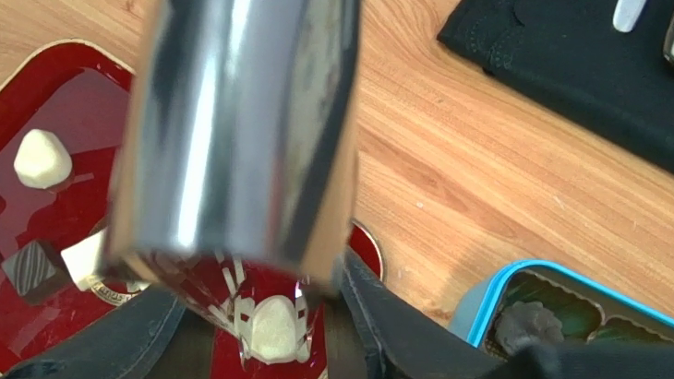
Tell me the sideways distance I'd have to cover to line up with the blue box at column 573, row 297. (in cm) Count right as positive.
13.3
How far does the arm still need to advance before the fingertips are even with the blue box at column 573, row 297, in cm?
4.6
